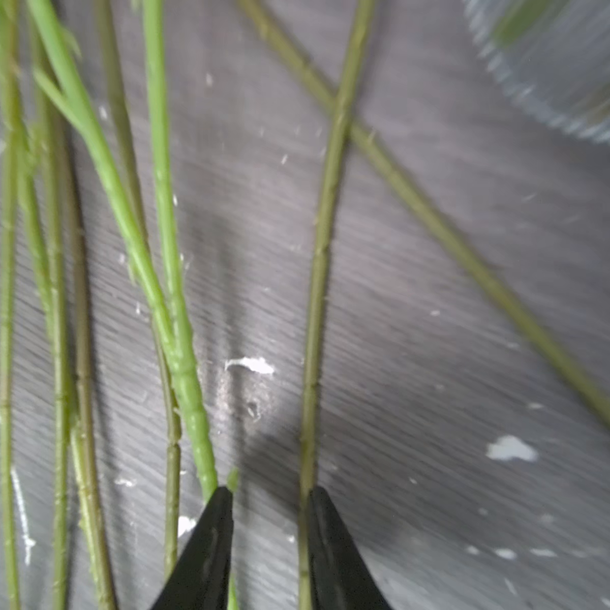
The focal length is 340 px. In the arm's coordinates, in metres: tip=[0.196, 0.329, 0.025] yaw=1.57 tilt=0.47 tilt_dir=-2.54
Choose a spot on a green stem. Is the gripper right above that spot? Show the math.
Green stem: at (295, 58)
Where the gripper would land: (281, 473)
Offset right in the picture: about 0.005 m
Offset up in the picture: about 0.114 m
Picture right, in the arm's axes = (cos(yaw), sin(yaw)) = (cos(1.57), sin(1.57)) = (0.001, 1.000)
Picture up, in the arm's axes = (-sin(yaw), cos(yaw)) = (-1.000, 0.001)
Move = offset right * picture right + offset up * picture up = 0.005 * (0.001, 1.000) + 0.114 * (-1.000, 0.001) = (-0.114, 0.005) m
Goal = tip + move = (0.196, 0.329) + (-0.114, 0.005) = (0.082, 0.334) m
Distance to move = sqrt((-0.114)^2 + 0.005^2) = 0.114 m
Lined up (within 0.02 m)? 0.114 >= 0.02, so no
